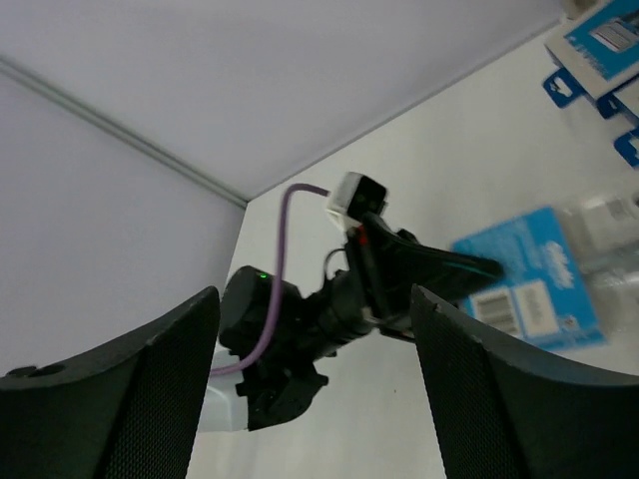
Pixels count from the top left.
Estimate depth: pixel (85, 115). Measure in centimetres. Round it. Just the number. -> 88
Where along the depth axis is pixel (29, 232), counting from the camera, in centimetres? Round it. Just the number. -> 76
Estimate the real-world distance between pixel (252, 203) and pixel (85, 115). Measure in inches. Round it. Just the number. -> 17
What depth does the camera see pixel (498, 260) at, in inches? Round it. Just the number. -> 10
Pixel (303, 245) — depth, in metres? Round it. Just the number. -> 0.78
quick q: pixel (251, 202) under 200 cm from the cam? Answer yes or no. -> yes
